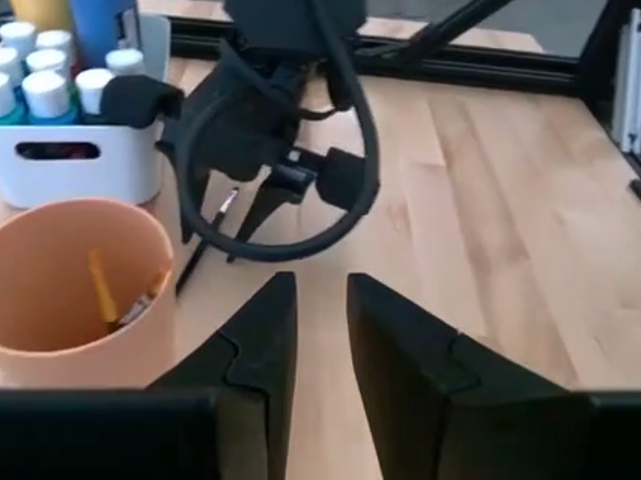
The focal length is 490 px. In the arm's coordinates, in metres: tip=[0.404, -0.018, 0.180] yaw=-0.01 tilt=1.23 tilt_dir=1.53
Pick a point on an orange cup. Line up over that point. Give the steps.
Orange cup: at (26, 291)
Where the gripper would land: below the image
Error right in the image: about -0.110 m
Error up in the image: about 0.062 m
Image right, in the arm's axes = (cos(yaw), sin(yaw)) = (cos(-0.01), sin(-0.01)) = (1.000, -0.010)
Image up, in the arm's axes = (-sin(yaw), cos(yaw)) = (0.010, 1.000)
Move = error right * image right + error up * image up = -0.110 * (1.000, -0.010) + 0.062 * (0.010, 1.000) = (-0.109, 0.063) m
New position = tip + move = (0.404, -0.018) + (-0.109, 0.063) = (0.295, 0.045) m
Length of the move = sqrt((-0.109)^2 + 0.063^2) = 0.126 m
Lined up to begin with (within 0.02 m)? 0.126 >= 0.02, so no
